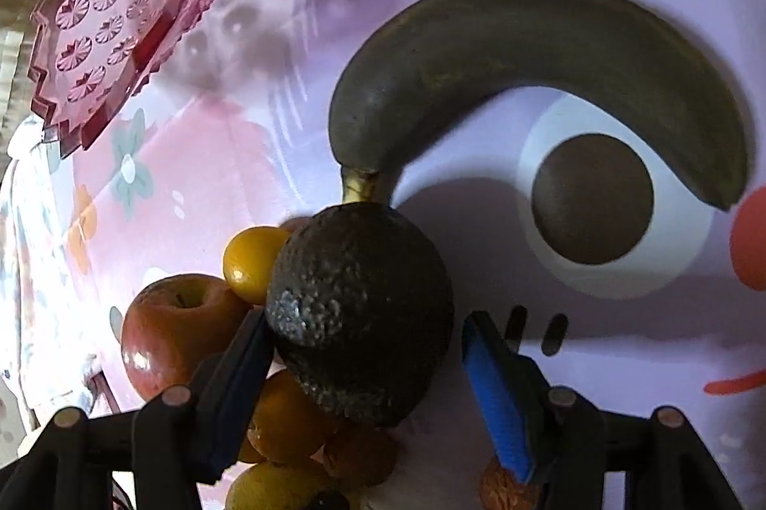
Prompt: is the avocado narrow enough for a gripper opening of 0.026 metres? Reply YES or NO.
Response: NO.

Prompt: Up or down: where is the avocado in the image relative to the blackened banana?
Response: down

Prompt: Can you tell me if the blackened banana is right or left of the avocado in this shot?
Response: right

